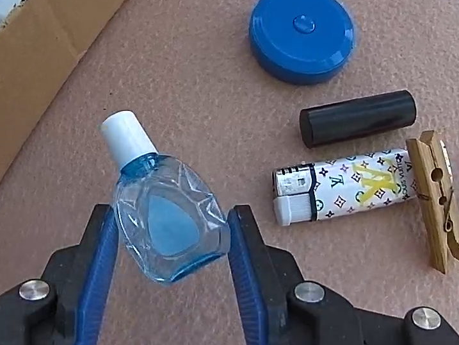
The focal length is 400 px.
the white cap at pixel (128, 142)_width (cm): 1.3
